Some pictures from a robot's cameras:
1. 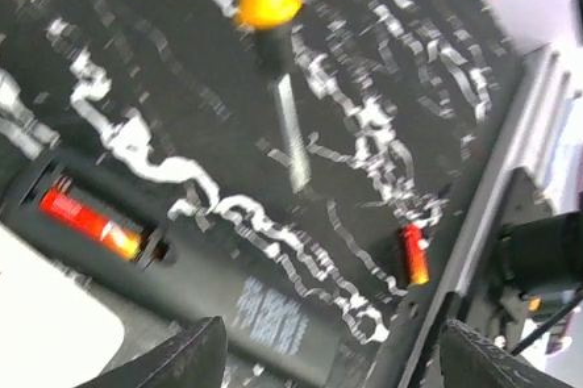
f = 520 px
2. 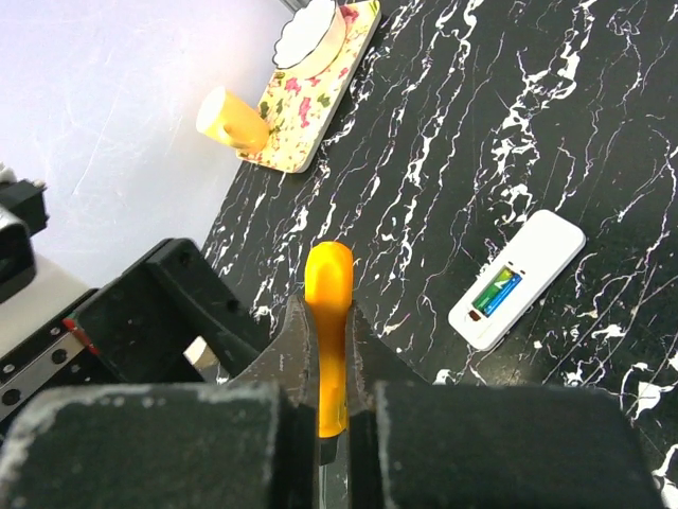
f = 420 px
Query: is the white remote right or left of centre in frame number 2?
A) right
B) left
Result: A) right
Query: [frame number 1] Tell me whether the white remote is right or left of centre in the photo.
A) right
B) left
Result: B) left
